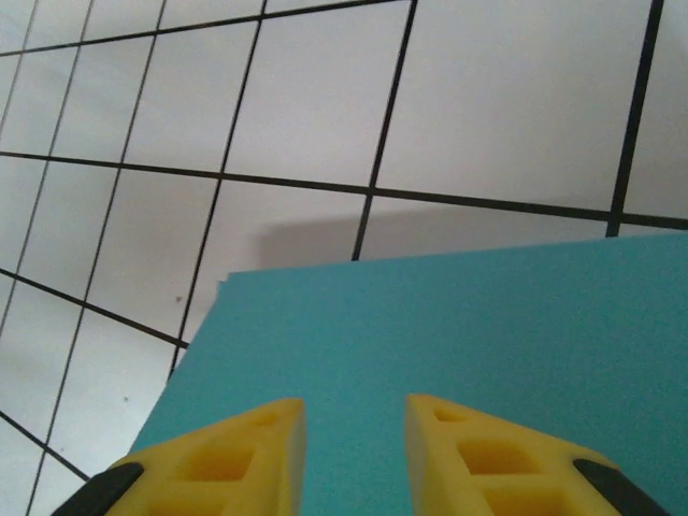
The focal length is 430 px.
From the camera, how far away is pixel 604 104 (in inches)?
6.29

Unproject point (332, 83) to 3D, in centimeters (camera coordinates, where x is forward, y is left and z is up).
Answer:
(22.2, 0.6, 9.4)

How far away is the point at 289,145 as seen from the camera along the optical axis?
9.02 inches

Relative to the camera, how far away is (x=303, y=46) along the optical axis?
236 mm

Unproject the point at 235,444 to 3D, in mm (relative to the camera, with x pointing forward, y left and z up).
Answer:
(71, 18, -31)

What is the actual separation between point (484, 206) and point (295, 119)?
11.5 centimetres

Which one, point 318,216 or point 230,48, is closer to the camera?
point 318,216

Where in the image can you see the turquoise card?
[485,323]

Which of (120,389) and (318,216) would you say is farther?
(120,389)

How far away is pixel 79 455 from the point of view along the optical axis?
0.27 meters

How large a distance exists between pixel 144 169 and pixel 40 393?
0.18 metres

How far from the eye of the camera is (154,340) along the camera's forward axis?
25.5 centimetres

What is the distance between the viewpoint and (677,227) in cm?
14.3

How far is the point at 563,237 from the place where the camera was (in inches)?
6.26

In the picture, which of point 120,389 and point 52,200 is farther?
point 52,200

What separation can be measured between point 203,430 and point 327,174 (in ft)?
0.52

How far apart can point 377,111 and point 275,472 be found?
0.588 ft

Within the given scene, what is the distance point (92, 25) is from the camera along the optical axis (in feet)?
1.15
